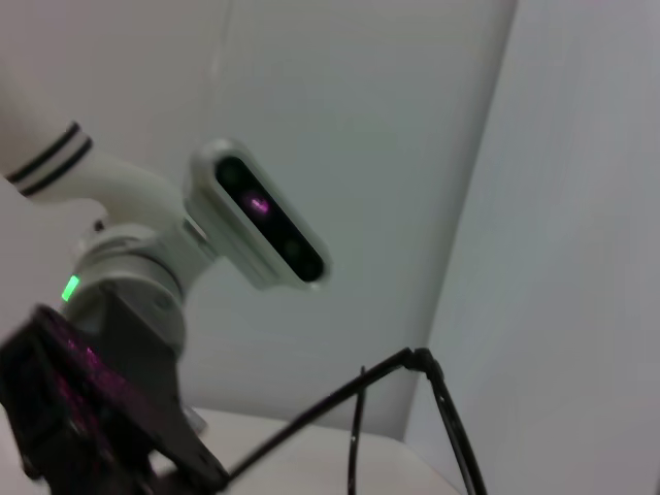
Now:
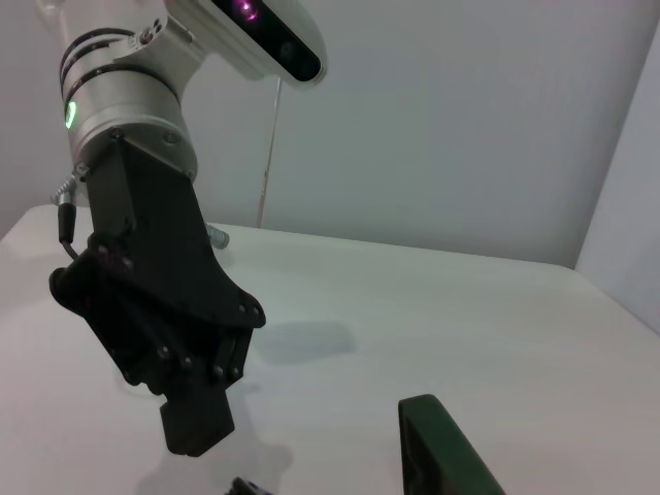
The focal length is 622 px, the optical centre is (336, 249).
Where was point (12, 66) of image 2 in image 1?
out of view
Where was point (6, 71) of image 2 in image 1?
out of view
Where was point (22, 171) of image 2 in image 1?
out of view
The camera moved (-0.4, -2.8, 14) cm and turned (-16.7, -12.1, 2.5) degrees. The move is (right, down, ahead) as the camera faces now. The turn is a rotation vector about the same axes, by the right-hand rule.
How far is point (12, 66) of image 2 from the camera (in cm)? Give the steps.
Same point in image 1: out of view, so can't triangulate
Estimated depth ~ 76.0 cm
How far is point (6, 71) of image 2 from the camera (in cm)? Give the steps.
Same point in image 1: out of view, so can't triangulate
Estimated depth ~ 76.1 cm
